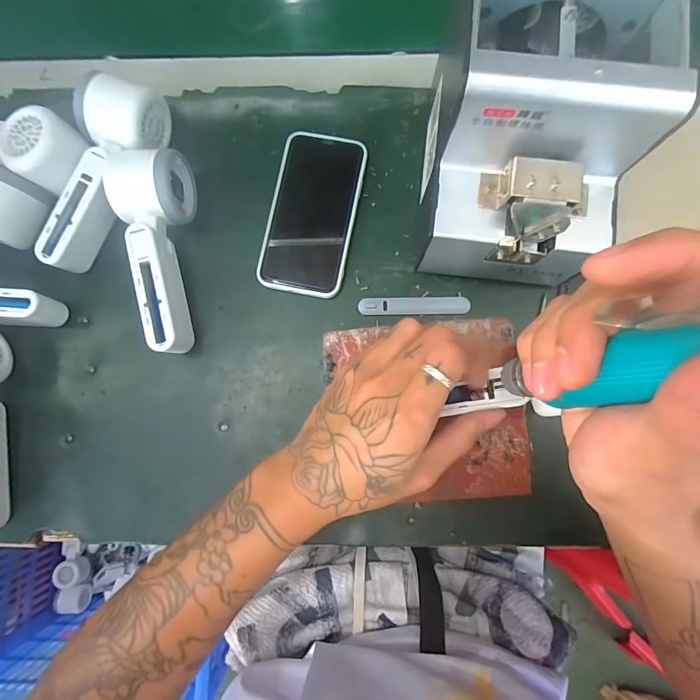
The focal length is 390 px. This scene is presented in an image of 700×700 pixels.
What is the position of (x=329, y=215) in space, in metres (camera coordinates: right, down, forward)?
(-0.018, -0.117, 0.343)

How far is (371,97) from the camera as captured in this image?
0.362m

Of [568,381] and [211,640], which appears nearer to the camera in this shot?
[568,381]

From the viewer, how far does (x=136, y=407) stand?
32.4cm

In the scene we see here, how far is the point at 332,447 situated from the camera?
0.756 ft

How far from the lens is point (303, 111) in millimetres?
361

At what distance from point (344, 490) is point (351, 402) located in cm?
5.2

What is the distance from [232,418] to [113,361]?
116 millimetres

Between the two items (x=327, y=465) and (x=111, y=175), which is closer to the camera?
(x=327, y=465)

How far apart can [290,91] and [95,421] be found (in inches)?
13.30

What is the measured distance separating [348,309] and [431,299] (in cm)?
7.3

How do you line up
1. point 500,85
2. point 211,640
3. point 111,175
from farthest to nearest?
point 111,175 → point 211,640 → point 500,85

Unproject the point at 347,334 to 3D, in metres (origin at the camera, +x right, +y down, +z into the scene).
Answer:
(-0.002, -0.011, 0.297)

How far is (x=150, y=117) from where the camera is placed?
13.10 inches

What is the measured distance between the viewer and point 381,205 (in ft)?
1.168

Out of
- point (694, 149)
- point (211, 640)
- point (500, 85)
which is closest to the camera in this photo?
point (500, 85)

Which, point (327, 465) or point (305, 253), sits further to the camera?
point (305, 253)

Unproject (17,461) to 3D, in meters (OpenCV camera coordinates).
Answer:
(-0.276, 0.092, 0.325)

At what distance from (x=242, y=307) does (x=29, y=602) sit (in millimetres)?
938

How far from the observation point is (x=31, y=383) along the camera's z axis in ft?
1.100

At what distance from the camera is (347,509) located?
0.776 feet

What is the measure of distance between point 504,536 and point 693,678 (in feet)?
0.402

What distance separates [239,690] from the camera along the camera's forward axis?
0.372 m
